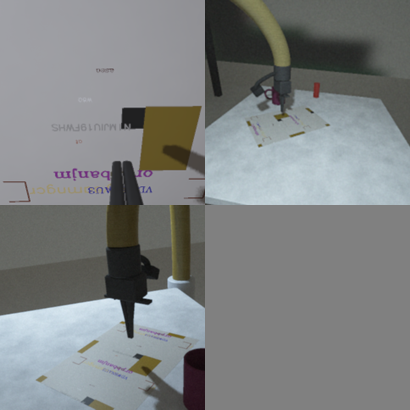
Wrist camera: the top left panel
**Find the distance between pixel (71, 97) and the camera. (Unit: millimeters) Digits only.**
157

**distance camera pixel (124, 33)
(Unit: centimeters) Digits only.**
13.9

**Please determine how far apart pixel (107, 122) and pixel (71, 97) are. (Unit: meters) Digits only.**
0.033

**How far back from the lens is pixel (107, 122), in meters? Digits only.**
0.166

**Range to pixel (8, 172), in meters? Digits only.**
0.186

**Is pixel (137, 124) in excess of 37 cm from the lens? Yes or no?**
No

